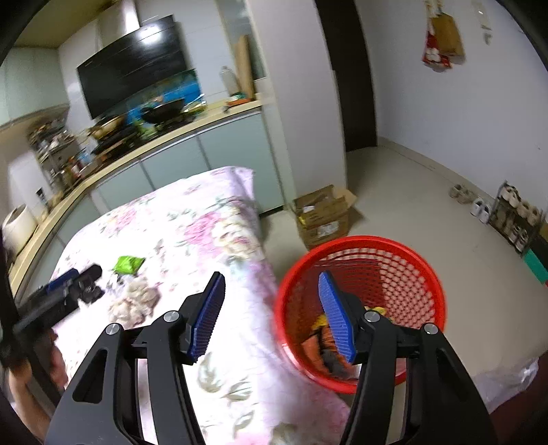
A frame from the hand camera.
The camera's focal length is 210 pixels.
**How far into the scene is the surface at 346,122, counting from the camera? Measure in m.**
1.865 m.

**farther from camera: the surface at 272,76 or the surface at 225,64?**
The surface at 225,64.

**Could you estimate how far the surface at 253,51 is from the camera? Measure in m.**
0.783 m.

